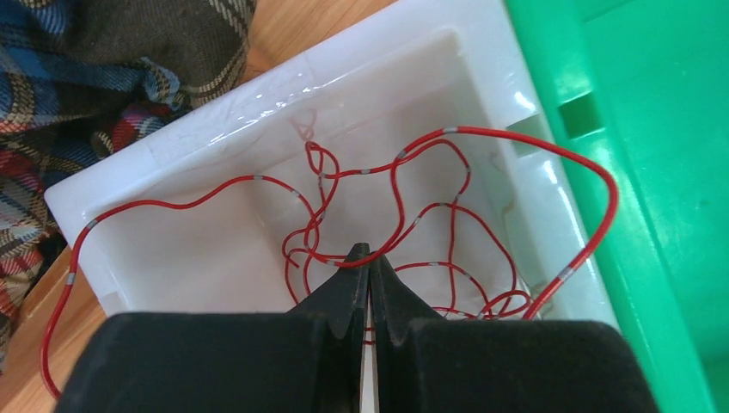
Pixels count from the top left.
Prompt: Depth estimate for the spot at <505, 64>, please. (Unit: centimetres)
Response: 7.1 centimetres

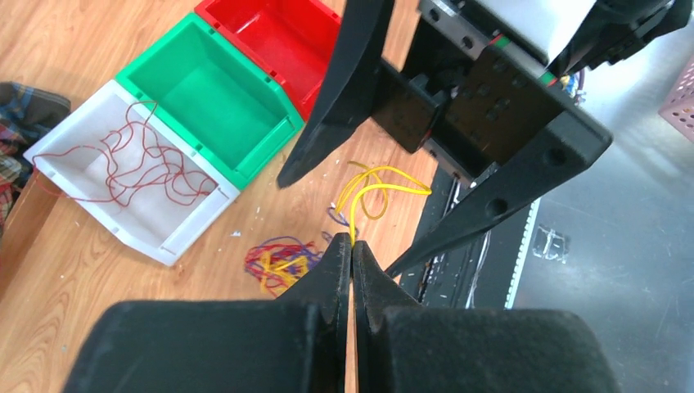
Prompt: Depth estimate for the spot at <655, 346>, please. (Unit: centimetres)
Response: 52.1 centimetres

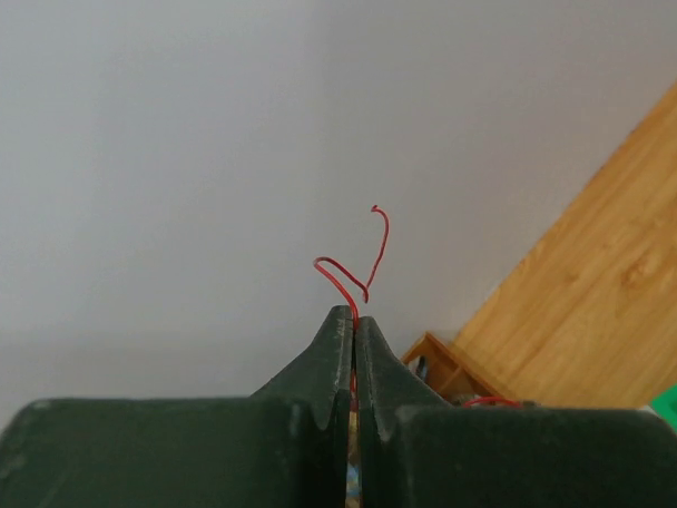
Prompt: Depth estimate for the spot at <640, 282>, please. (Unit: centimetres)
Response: 53.2 centimetres

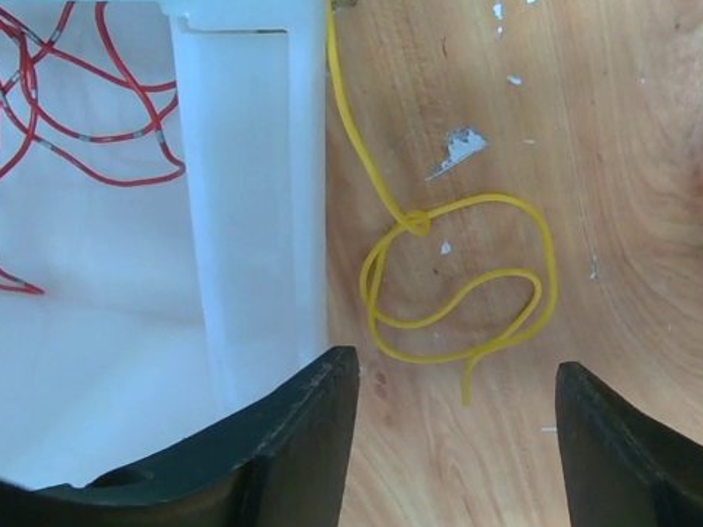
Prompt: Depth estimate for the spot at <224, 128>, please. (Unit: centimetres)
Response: 12.7 centimetres

